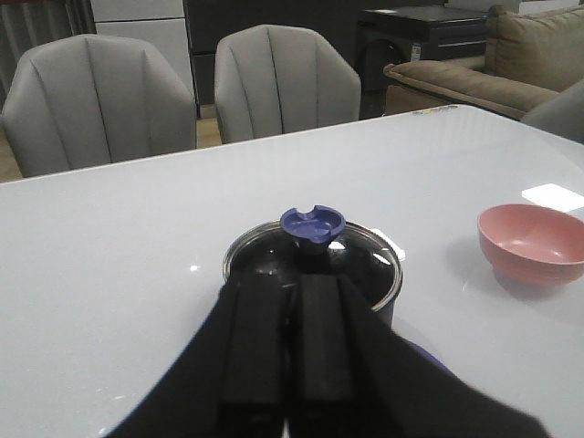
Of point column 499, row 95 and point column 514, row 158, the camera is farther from point column 499, row 95.
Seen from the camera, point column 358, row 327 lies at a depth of 8.6 cm.
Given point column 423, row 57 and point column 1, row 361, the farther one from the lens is point column 423, row 57.
